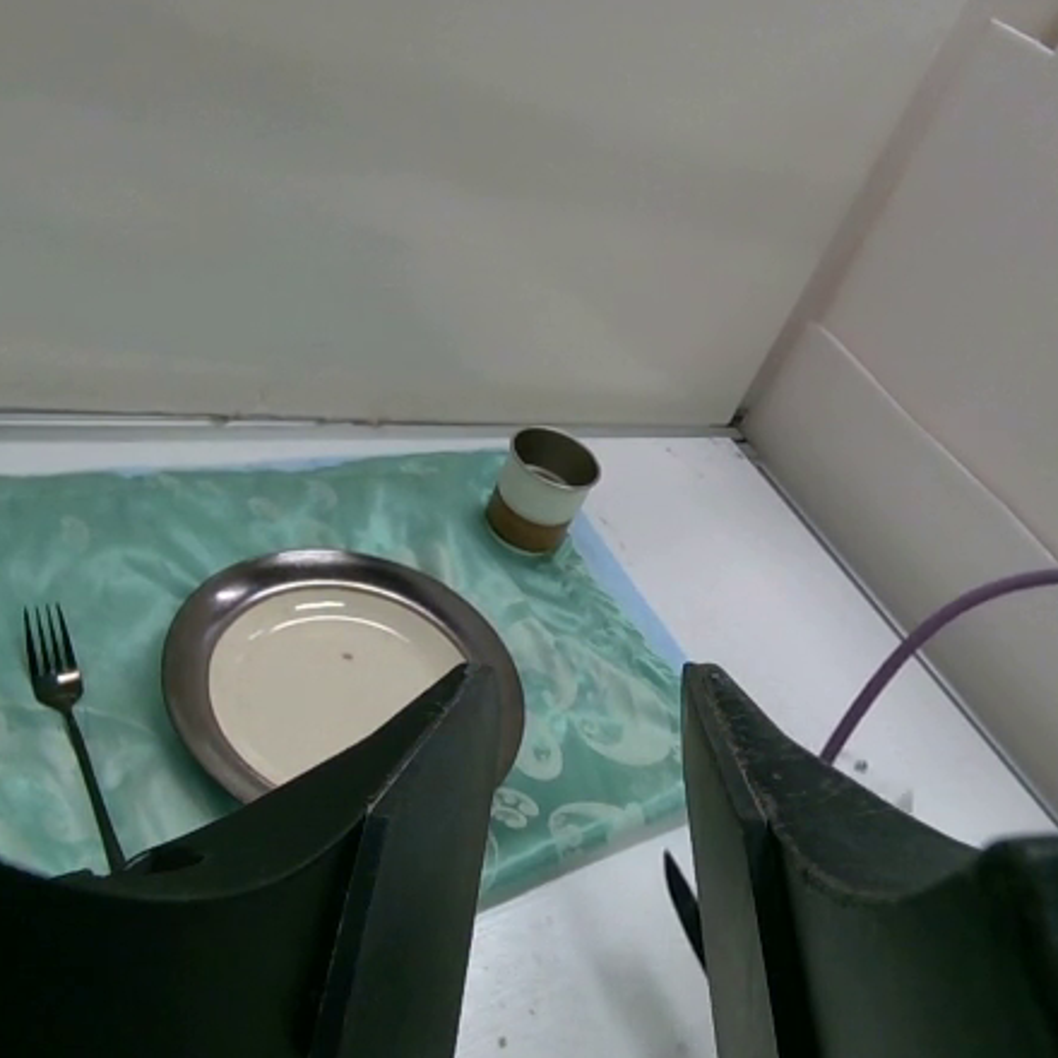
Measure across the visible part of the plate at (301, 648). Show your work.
Real size ≈ 21.7 cm
Edges: (163, 684), (508, 654)
Size in the image = √((508 - 163)² + (684 - 654)²) = 346 px
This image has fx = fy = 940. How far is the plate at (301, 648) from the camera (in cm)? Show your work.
Depth = focal length × real size / size in the image = 940 × 21.7 / 346 = 59.0 cm
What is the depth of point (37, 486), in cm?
58.6
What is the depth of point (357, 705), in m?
0.588
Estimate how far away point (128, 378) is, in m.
0.690
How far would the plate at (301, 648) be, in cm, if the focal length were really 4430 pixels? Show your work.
Depth = focal length × real size / size in the image = 4430 × 21.7 / 346 = 277.8 cm
